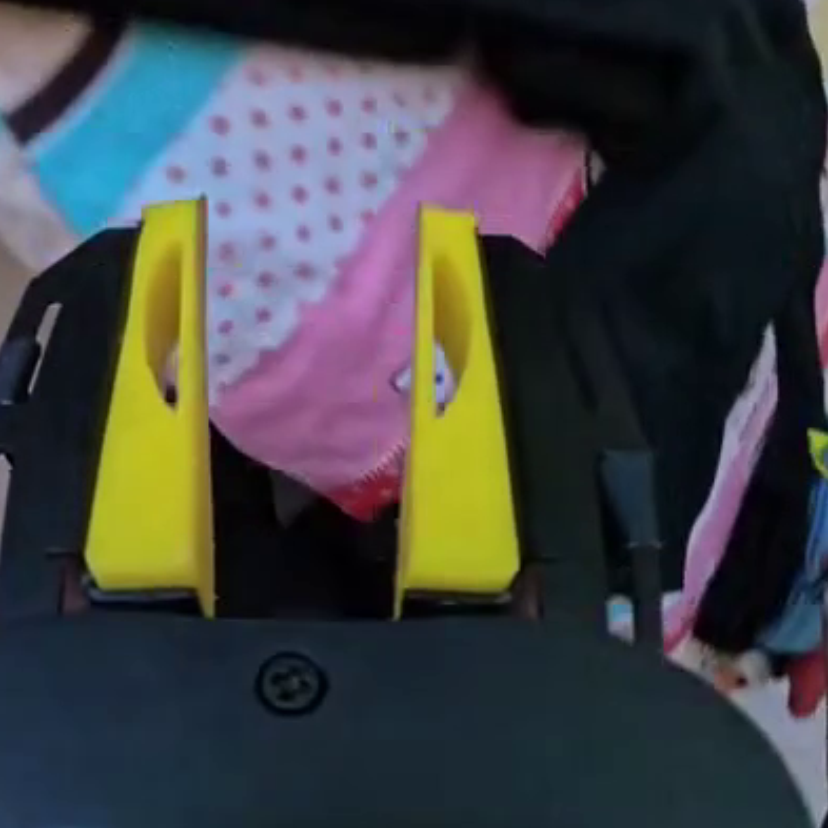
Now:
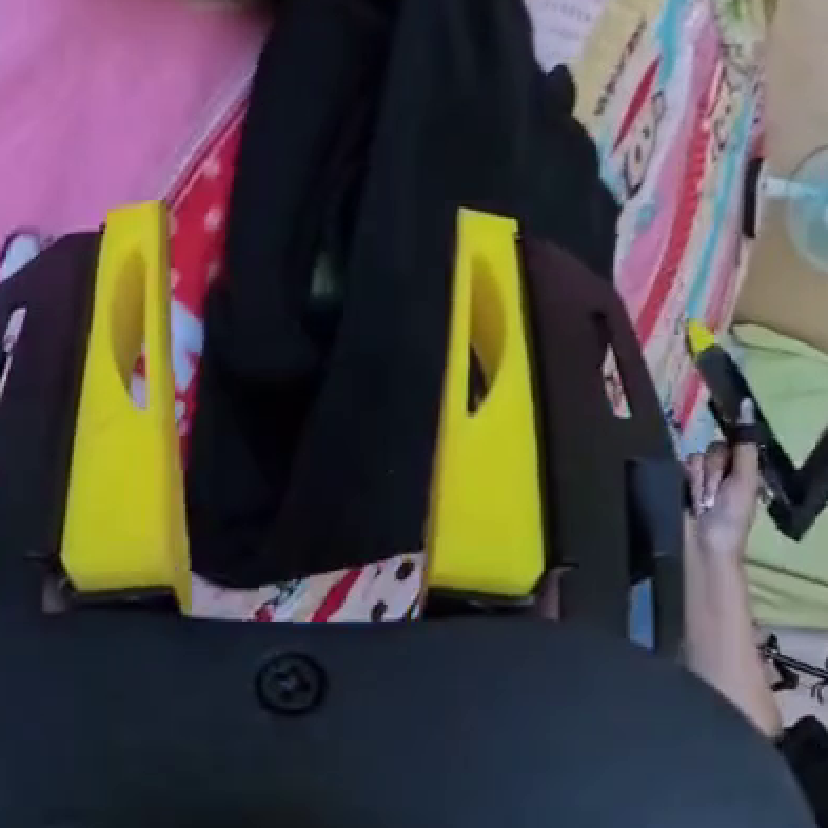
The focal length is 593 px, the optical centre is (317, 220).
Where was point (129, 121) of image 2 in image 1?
[524, 188]
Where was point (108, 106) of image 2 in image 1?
[514, 180]
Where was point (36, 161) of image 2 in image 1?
[481, 212]
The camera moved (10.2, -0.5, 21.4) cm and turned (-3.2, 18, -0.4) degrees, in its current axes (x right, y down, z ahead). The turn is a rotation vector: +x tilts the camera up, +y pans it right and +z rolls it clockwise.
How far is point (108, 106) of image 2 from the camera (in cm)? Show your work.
Match in image 1: (514, 180)
Lens distortion: too large to triangulate
Estimated depth ≈ 25.3 cm
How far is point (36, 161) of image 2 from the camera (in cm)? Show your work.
Match in image 1: (481, 212)
Lens distortion: too large to triangulate
Estimated depth ≈ 23.5 cm
